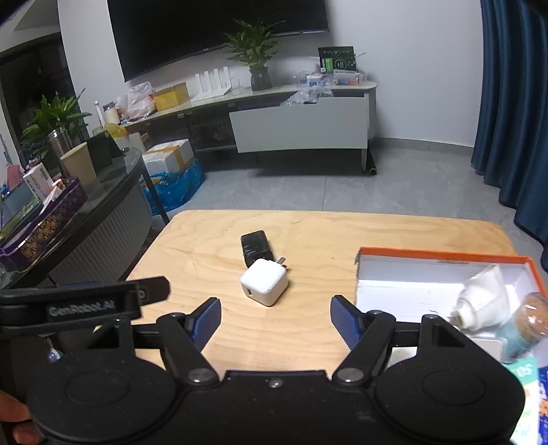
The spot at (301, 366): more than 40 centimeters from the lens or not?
No
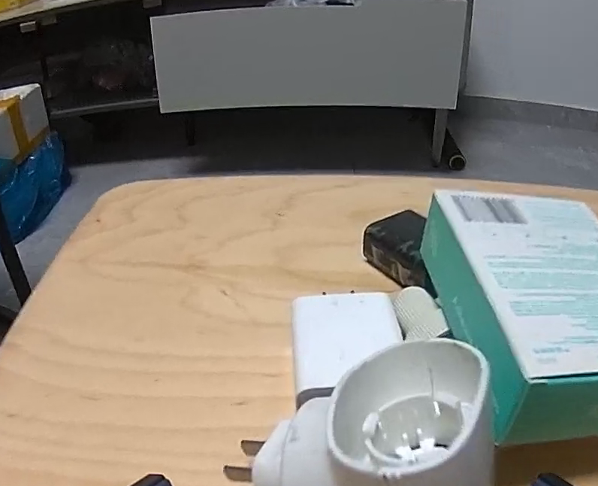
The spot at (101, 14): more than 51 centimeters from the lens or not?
Yes
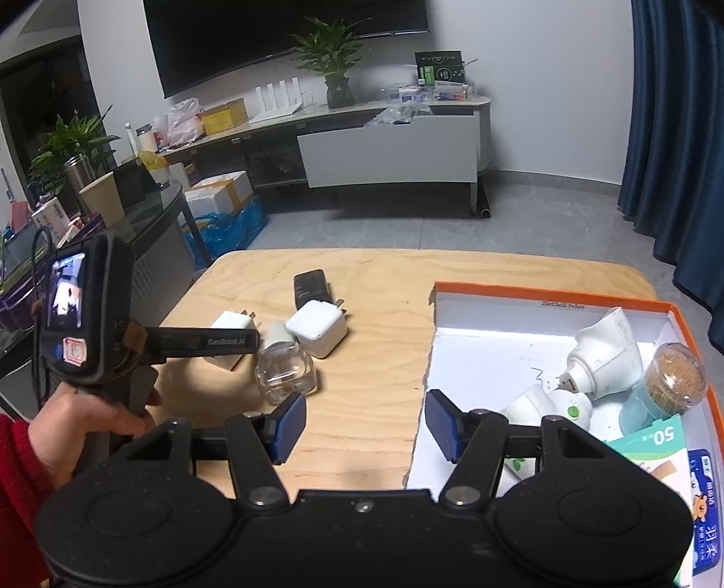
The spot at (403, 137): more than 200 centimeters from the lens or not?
No
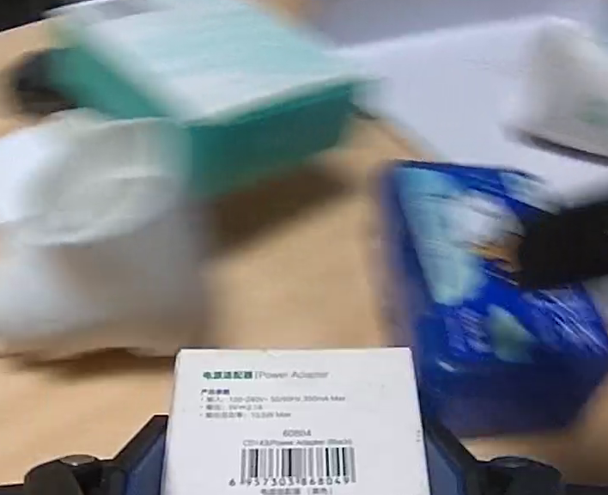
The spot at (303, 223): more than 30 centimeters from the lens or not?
No
